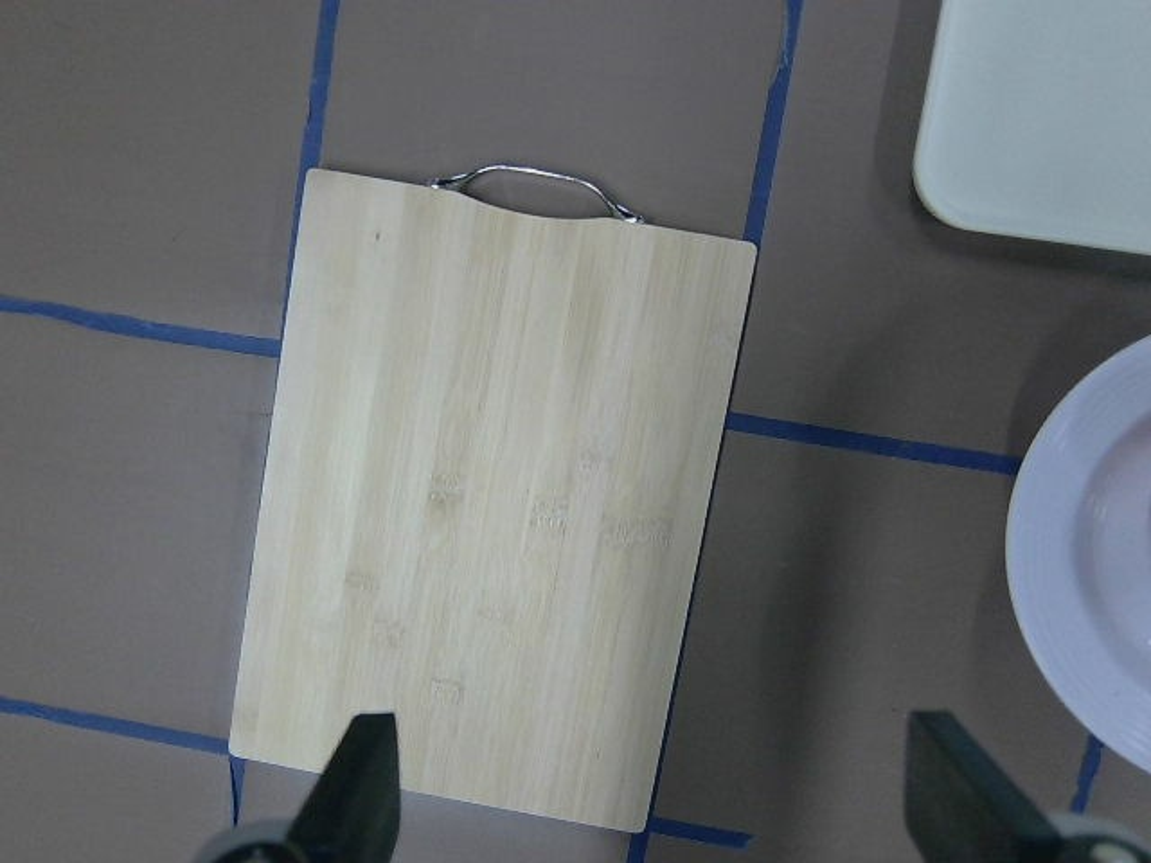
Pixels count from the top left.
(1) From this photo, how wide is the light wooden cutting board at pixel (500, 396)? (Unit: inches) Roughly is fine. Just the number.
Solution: 10
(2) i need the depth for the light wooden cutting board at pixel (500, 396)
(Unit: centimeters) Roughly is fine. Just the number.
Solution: 45
